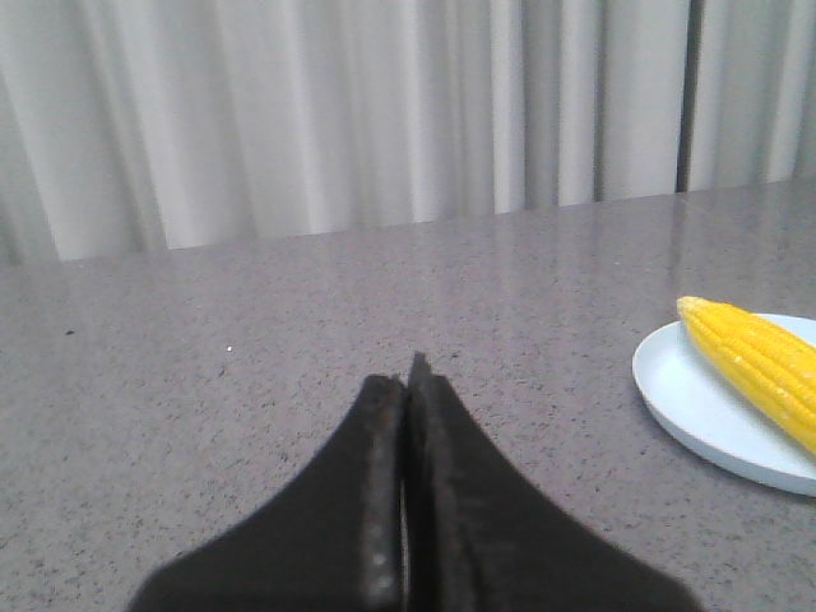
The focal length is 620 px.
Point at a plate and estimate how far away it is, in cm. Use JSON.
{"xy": [686, 395], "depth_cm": 40.8}
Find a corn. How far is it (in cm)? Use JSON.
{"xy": [769, 364], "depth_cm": 37.1}
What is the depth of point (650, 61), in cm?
76.0
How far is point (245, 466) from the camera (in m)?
0.39
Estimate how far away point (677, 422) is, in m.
0.36
